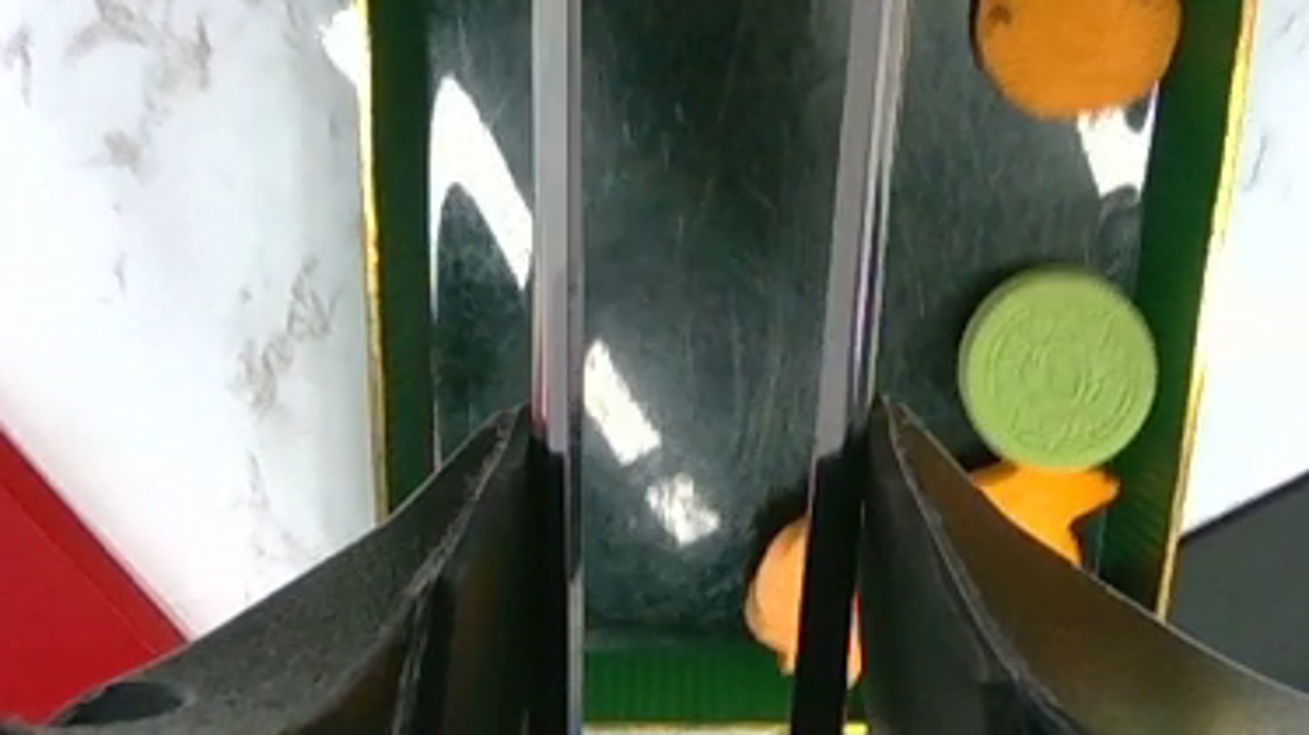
Suppose the green cookie gets bumped leftward in the photo. Does that move it toward the centre?
[1] yes
[2] no
Answer: 1
Which side of the frame, left or right, holds the green cookie?
[1] right
[2] left
Answer: 1
